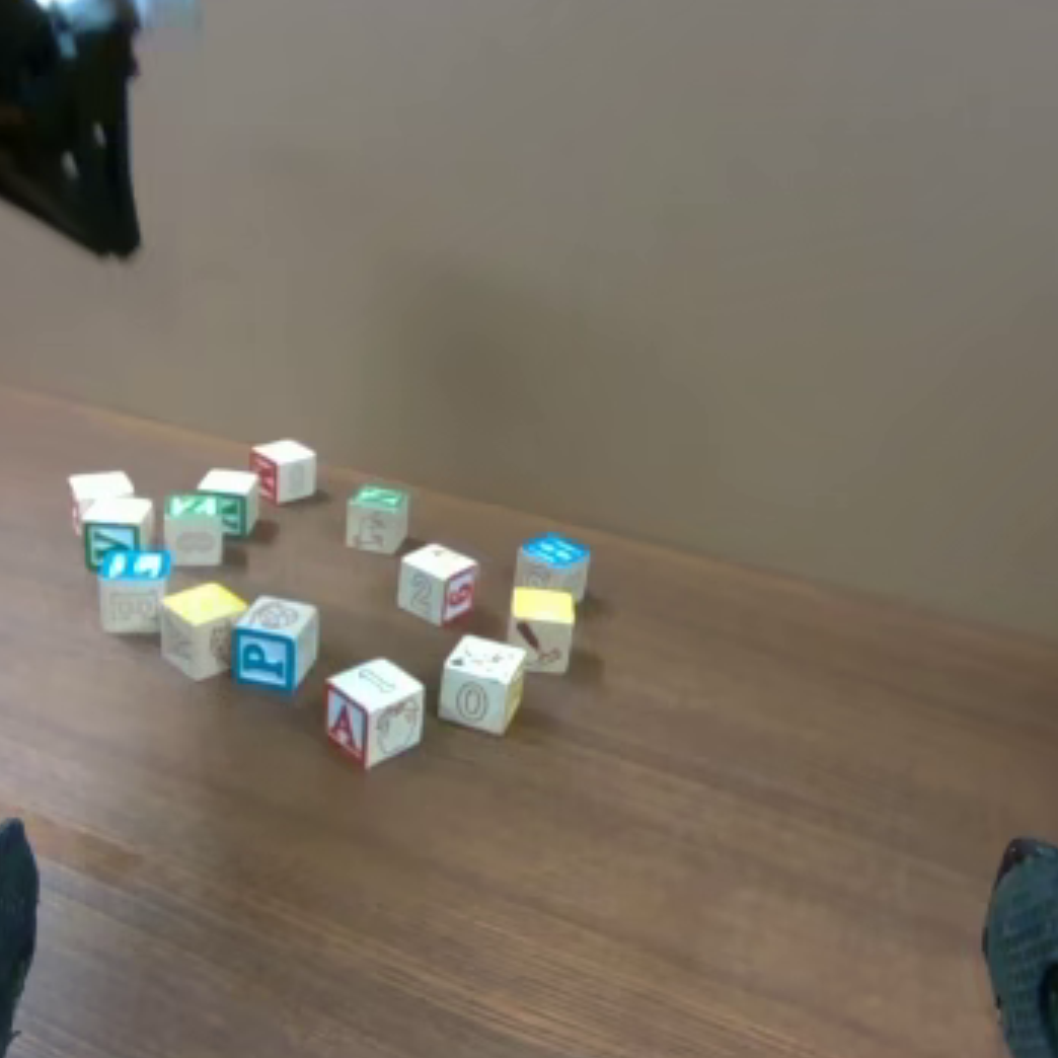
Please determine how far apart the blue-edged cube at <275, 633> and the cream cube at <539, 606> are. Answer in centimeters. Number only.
12.6

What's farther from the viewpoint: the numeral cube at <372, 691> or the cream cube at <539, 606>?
cream cube

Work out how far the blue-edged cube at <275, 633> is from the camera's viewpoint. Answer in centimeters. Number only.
43.4

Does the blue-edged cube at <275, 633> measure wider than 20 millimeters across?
Yes

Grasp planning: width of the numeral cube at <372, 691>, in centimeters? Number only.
4.3

